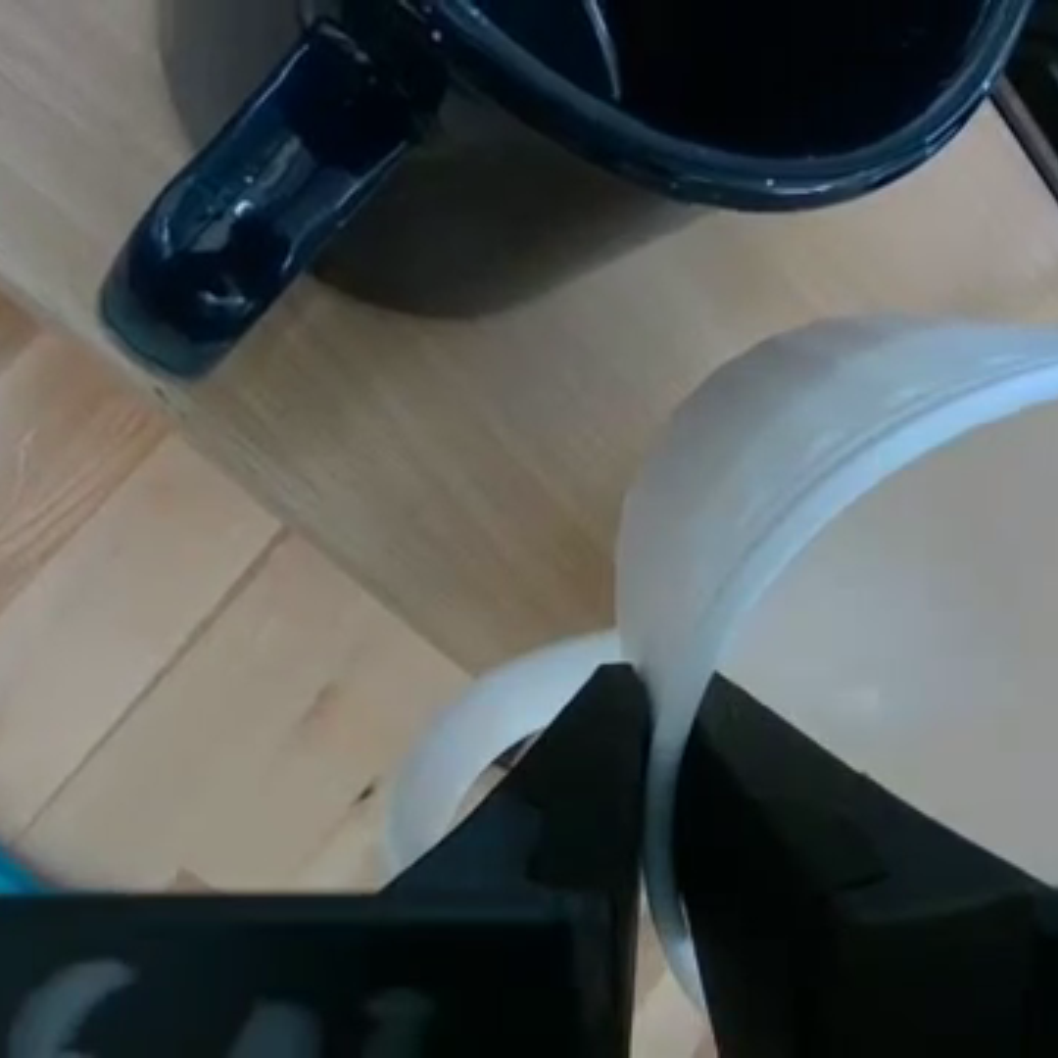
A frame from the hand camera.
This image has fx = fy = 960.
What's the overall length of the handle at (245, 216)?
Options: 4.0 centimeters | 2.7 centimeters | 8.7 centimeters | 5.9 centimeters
4.0 centimeters
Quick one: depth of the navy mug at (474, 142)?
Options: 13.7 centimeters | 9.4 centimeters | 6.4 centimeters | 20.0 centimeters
9.4 centimeters
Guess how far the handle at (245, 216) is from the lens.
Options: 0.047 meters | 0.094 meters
0.094 meters
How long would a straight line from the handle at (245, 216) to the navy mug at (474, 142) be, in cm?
2.4 centimeters
